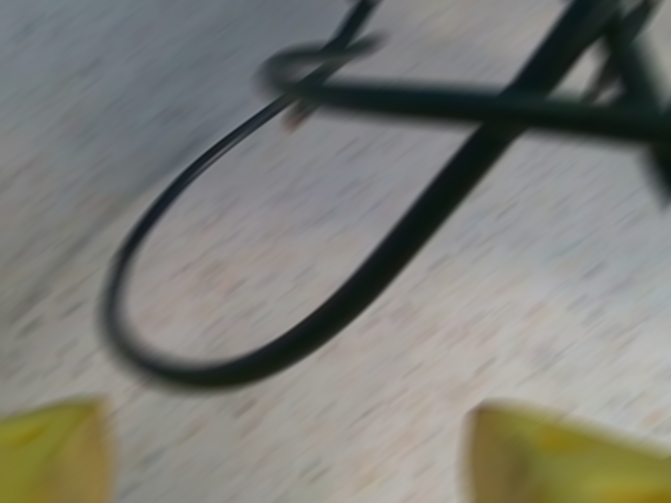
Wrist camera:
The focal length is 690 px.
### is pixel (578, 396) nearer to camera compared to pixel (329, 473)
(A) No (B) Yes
(A)

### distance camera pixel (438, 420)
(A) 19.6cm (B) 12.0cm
(A)

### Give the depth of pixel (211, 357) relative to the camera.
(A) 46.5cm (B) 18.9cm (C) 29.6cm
(B)

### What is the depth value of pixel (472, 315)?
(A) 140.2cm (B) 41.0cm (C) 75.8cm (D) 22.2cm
(D)

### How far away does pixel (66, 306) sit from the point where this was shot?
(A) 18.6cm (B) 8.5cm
(A)

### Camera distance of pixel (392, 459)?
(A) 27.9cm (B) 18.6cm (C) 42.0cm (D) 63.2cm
(B)

